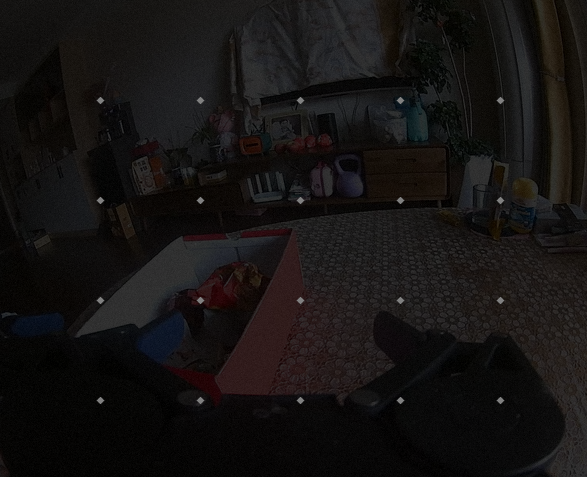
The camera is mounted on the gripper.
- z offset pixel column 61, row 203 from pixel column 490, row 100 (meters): 1.35
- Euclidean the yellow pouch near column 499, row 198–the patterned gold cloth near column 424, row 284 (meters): 0.25
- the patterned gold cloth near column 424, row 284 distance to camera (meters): 0.42
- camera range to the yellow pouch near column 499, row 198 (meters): 0.47
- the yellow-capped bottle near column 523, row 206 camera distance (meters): 0.45
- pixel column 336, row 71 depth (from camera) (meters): 1.59
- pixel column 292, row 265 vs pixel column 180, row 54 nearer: pixel column 292, row 265
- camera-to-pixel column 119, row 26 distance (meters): 1.88
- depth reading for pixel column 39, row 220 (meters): 3.09
